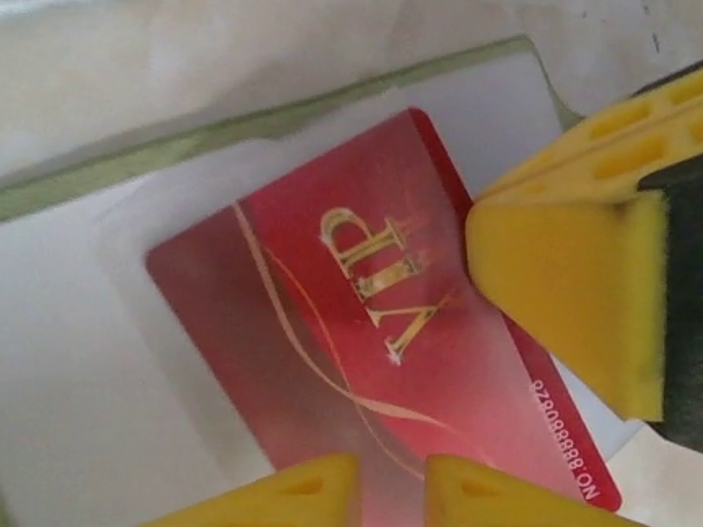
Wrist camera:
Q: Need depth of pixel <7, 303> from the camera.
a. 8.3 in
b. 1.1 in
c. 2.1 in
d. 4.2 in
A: d
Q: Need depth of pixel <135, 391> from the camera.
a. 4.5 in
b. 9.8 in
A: a
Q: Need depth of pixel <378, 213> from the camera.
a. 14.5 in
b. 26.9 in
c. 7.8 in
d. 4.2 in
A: d
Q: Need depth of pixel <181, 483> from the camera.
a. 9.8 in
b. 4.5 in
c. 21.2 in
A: b
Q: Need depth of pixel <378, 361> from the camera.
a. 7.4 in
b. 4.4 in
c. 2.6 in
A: b
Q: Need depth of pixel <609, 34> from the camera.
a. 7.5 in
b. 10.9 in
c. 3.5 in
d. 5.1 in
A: a
